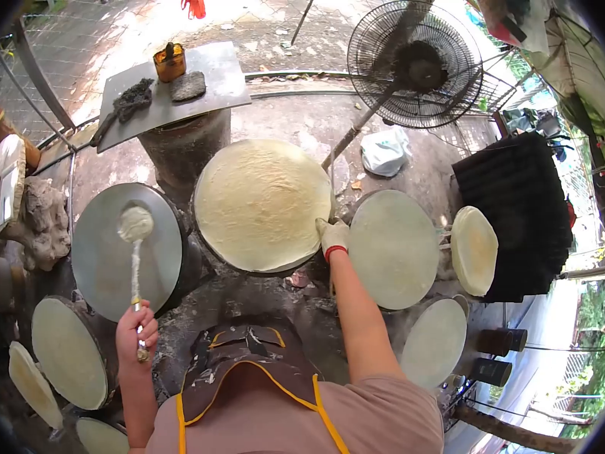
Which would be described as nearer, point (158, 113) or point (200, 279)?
point (158, 113)

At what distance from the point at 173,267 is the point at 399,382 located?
53.9 cm

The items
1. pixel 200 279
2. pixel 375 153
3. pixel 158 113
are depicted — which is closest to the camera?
pixel 158 113

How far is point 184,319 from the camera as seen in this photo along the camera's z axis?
3.807 feet

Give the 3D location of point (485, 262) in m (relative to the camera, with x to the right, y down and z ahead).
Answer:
(0.825, 0.156, 0.793)

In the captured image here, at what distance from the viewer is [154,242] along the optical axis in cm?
50.1

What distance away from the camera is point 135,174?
48.99 inches

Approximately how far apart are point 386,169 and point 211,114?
4.780 ft

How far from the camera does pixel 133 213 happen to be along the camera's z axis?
407 mm

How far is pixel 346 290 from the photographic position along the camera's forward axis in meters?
0.47

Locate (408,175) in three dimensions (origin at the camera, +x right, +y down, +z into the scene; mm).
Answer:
(936, -455, 1861)

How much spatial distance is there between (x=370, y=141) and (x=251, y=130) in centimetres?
94.2

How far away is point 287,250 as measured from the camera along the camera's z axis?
602mm

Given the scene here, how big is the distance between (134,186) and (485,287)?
1385mm

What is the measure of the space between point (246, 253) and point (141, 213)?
28.3cm

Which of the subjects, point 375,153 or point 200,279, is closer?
point 200,279

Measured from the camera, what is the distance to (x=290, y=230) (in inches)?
24.28

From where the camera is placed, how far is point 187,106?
1.706 ft

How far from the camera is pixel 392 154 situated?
5.575ft

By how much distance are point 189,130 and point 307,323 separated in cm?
129.4

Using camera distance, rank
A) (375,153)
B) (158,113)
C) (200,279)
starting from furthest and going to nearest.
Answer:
(375,153) → (200,279) → (158,113)

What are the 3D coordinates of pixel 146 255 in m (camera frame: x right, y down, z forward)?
(-0.392, 0.069, 0.485)
